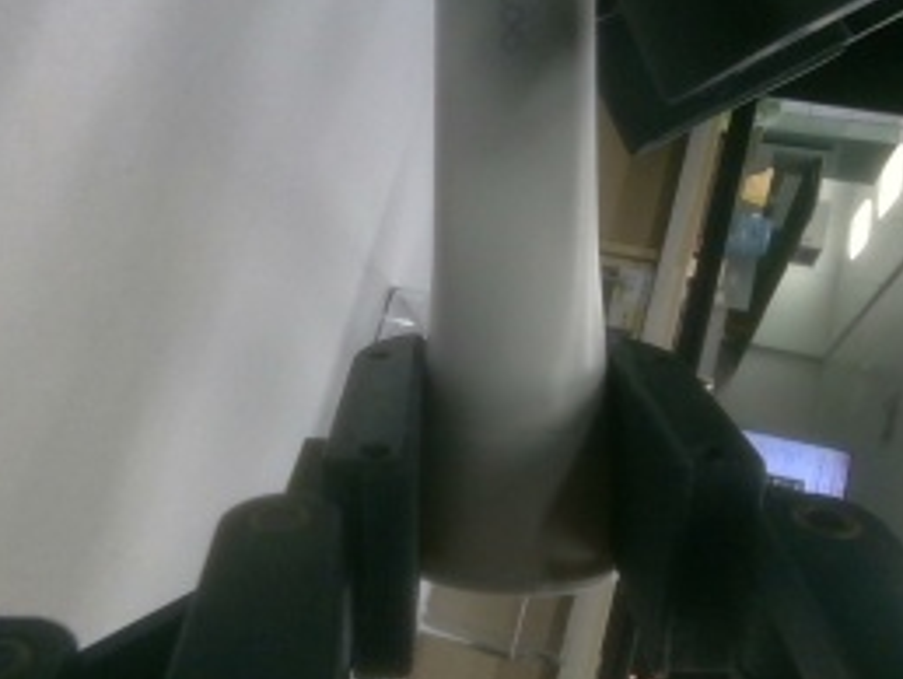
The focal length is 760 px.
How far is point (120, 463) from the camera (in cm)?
18.0
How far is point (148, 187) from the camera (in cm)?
17.0
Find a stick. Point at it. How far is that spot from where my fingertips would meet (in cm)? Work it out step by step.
Where the fingertips would meet: at (503, 391), depth ≈ 11.2 cm
Stick: at (516, 190), depth ≈ 7.9 cm
Ahead = object depth − fingertip depth = 7.9 − 11.2 = -3.3 cm
Right of the fingertips ≈ -0.1 cm
Down from the fingertips ≈ -2.3 cm
Distance = √(ahead² + right² + down²) = √((-3.3)² + (-0.1)² + (-2.3)²) = 4.0 cm
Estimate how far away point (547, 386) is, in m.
0.078
